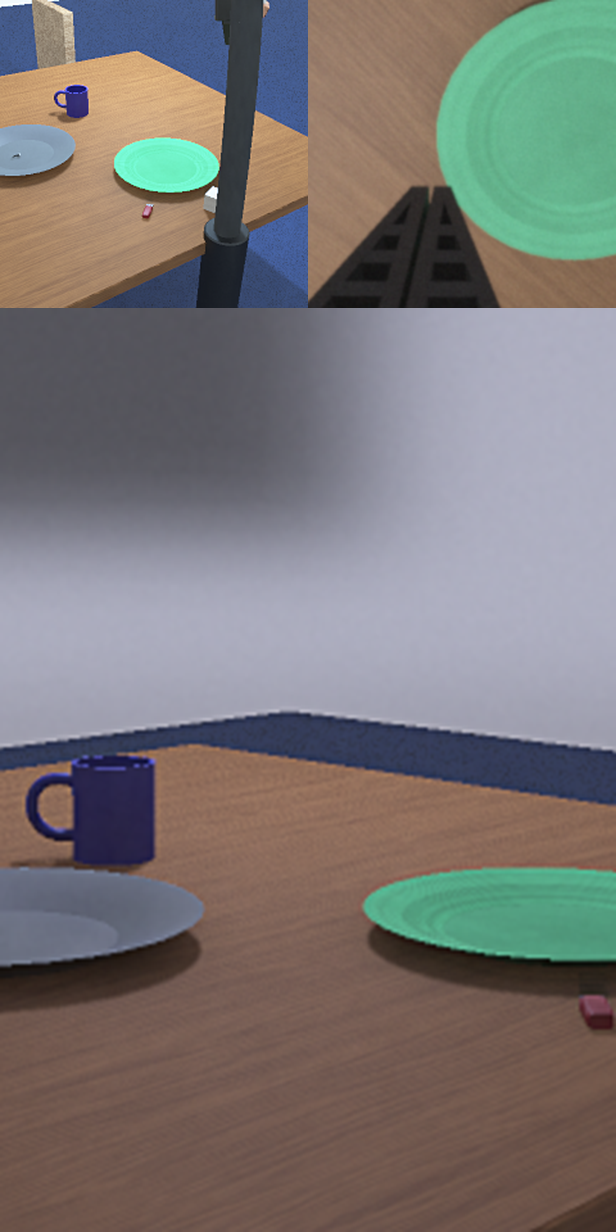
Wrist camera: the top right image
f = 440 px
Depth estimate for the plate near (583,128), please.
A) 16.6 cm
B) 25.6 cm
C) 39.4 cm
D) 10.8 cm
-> C) 39.4 cm
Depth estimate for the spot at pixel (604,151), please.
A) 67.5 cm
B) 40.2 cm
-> B) 40.2 cm
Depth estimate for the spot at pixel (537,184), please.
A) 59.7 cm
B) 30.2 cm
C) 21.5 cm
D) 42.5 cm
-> D) 42.5 cm
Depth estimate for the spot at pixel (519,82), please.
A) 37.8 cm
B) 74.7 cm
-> A) 37.8 cm
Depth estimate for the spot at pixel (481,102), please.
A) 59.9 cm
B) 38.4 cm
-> B) 38.4 cm
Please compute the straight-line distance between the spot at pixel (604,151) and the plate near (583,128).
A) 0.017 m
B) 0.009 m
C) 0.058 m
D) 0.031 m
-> D) 0.031 m
